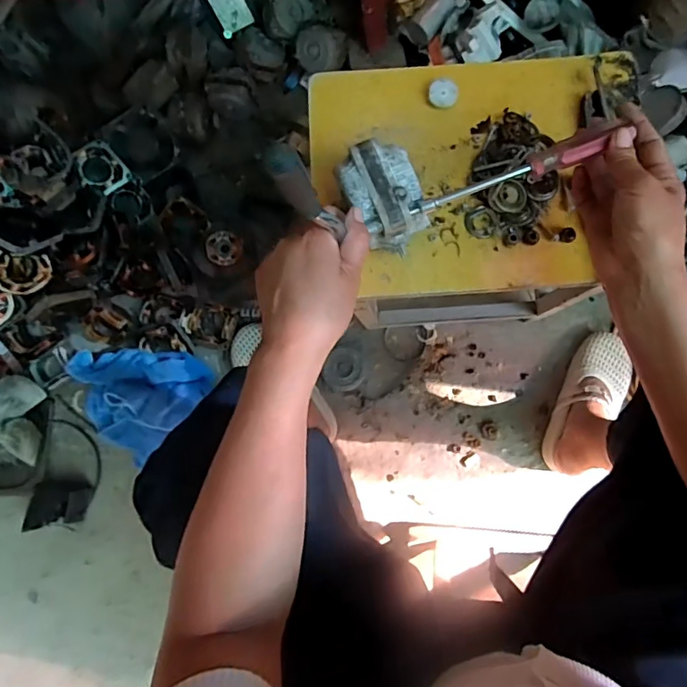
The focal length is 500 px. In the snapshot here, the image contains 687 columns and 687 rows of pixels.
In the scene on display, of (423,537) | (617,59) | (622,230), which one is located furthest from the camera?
(423,537)

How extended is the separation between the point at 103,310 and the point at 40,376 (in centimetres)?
17.7

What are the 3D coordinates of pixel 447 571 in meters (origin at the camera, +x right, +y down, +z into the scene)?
(0.170, 0.357, 0.805)

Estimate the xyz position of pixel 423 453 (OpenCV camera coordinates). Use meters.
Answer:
(0.145, 0.188, 0.875)

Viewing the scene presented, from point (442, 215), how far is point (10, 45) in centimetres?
87.8

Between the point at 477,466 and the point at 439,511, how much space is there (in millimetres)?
99

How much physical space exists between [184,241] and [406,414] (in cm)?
50.3

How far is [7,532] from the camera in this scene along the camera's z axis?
921mm

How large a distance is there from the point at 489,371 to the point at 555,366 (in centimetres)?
11.9

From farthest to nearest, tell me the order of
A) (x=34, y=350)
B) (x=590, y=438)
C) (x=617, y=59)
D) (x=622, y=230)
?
(x=34, y=350)
(x=590, y=438)
(x=617, y=59)
(x=622, y=230)

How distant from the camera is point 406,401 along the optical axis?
35.05 inches

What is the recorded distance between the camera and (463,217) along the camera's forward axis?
0.473 metres

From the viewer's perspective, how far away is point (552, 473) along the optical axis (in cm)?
82.6

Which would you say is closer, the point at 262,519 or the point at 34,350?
the point at 262,519

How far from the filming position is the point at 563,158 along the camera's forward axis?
37.1cm

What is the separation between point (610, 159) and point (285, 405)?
308 millimetres

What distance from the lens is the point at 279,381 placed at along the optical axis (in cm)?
36.9

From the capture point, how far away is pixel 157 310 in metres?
0.953

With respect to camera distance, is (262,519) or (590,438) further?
(590,438)

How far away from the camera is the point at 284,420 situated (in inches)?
14.67

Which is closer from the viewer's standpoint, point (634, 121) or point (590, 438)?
point (634, 121)

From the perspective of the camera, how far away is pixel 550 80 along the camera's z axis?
461 mm

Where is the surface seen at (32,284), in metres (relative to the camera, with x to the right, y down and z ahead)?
(-0.481, -0.097, 0.853)
